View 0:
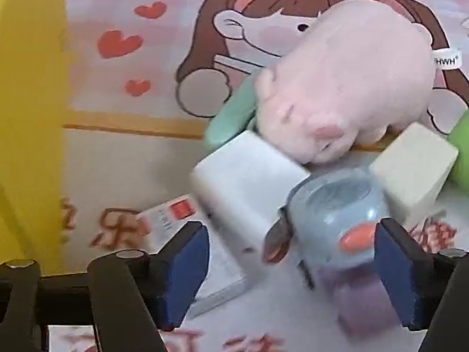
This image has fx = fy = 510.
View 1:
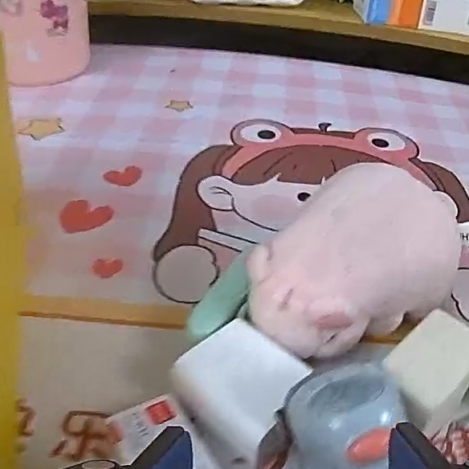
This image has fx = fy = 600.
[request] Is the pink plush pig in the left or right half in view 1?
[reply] right
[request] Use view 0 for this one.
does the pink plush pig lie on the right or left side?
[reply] right
